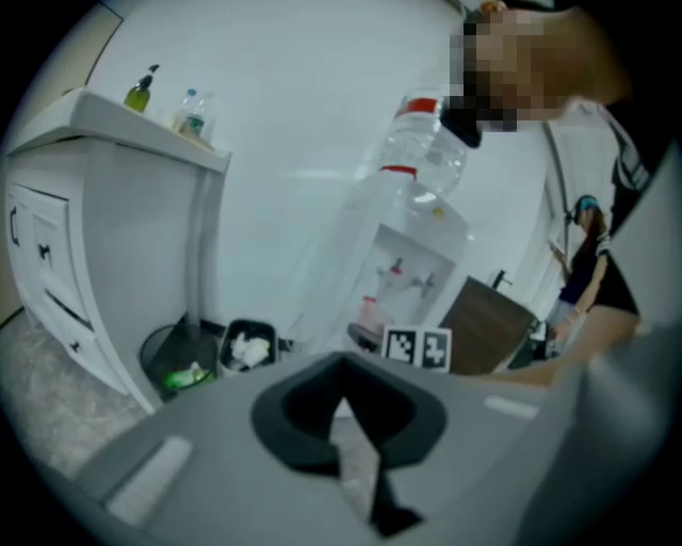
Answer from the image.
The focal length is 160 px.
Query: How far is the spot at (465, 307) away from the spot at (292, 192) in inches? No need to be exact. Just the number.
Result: 46
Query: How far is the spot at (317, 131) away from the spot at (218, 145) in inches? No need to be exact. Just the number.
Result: 12
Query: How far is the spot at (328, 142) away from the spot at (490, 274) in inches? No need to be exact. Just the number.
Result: 56
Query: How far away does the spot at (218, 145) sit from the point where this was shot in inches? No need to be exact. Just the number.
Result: 14
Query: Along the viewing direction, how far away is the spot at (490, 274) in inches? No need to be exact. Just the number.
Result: 40
